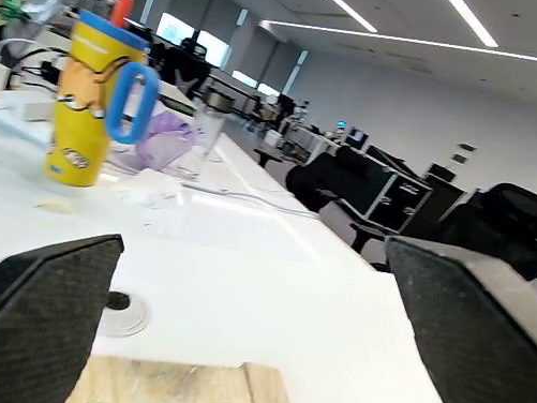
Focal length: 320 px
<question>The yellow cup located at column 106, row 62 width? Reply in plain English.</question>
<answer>Roughly 11.5 cm.</answer>
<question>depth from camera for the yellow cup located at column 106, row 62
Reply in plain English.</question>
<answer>Approximately 38.2 cm.</answer>
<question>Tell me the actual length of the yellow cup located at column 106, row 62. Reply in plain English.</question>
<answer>Approximately 20.5 cm.</answer>
